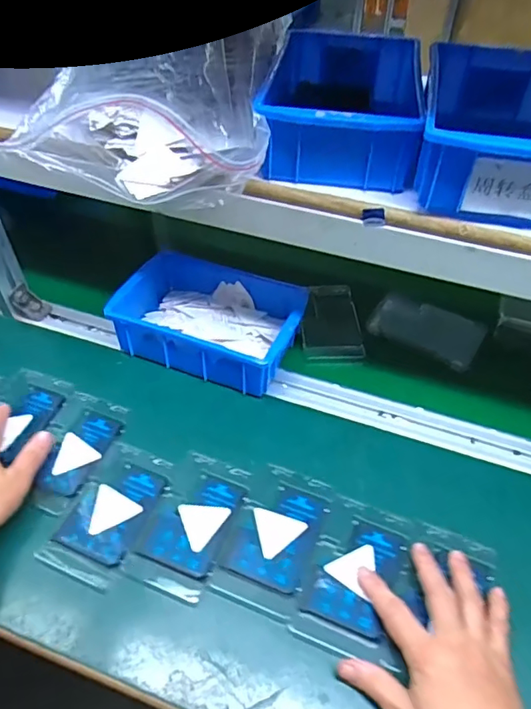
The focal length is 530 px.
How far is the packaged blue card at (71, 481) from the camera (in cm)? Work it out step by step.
Opposite edges: (104, 402), (36, 506)
True size ≈ 12.5 cm
Size in the image = sqrt((104 - 36)^2 + (506 - 402)^2) = 124 px
Depth = focal length * true size / size in the image = 530 * 12.5 / 124 = 53.4 cm
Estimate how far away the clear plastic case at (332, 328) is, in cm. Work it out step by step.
Opposite edges: (332, 285), (332, 362)
True size ≈ 9.6 cm
Size in the image = 362 - 285 = 77 px
Depth = focal length * true size / size in the image = 530 * 9.6 / 77 = 66.1 cm
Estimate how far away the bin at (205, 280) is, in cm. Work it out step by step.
Opposite edges: (119, 288), (290, 346)
True size ≈ 20.9 cm
Size in the image = sqrt((290 - 119)^2 + (346 - 288)^2) = 181 px
Depth = focal length * true size / size in the image = 530 * 20.9 / 181 = 61.2 cm
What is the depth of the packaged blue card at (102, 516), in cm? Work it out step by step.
Opposite edges: (135, 465), (83, 558)
True size ≈ 9.8 cm
Size in the image = sqrt((135 - 83)^2 + (558 - 465)^2) = 107 px
Depth = focal length * true size / size in the image = 530 * 9.8 / 107 = 48.5 cm
